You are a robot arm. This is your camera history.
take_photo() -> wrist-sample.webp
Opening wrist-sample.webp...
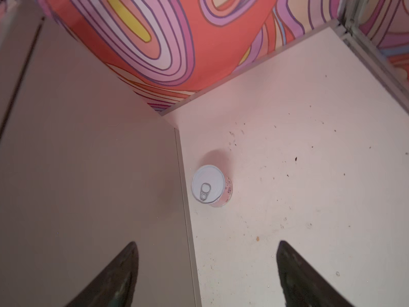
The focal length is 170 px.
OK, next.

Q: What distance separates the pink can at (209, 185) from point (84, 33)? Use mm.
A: 409 mm
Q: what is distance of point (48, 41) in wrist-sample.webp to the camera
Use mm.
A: 214 mm
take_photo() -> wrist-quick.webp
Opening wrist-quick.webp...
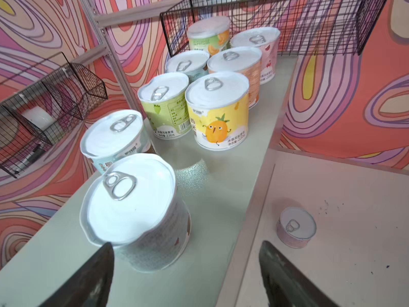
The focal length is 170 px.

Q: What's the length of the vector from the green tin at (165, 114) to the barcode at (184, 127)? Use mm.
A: 36 mm
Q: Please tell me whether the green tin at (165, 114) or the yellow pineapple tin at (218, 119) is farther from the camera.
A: the green tin
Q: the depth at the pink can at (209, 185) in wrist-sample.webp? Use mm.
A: 347 mm
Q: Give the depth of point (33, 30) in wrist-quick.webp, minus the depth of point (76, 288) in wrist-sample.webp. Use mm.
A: 312 mm
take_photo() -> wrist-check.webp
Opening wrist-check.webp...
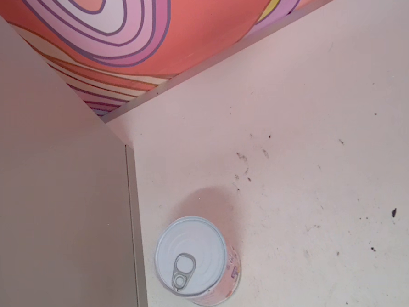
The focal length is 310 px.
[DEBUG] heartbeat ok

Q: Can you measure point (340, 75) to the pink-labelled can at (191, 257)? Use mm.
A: 265 mm
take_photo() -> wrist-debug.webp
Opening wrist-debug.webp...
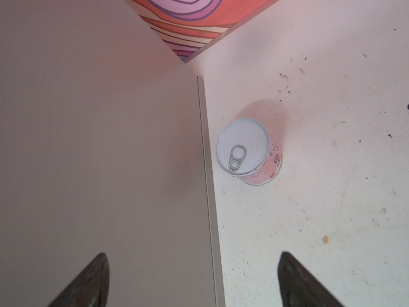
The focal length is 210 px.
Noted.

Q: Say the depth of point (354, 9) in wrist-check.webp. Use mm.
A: 448 mm
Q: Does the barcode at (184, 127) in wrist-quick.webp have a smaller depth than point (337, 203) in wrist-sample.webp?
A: yes
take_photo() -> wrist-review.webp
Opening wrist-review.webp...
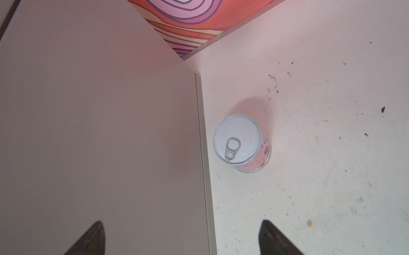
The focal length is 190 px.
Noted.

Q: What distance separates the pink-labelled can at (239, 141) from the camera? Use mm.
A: 300 mm
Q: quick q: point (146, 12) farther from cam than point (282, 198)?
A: yes
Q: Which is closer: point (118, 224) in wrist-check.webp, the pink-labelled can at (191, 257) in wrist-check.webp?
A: the pink-labelled can at (191, 257) in wrist-check.webp
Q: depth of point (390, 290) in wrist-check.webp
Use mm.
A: 293 mm
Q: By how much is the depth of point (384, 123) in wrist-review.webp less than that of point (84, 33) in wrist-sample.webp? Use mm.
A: 92 mm
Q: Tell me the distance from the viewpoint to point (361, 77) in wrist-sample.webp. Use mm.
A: 353 mm
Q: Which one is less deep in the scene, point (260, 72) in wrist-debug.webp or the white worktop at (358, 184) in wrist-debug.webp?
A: the white worktop at (358, 184) in wrist-debug.webp
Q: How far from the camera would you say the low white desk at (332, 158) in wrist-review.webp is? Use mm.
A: 295 mm
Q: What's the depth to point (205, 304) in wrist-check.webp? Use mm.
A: 314 mm
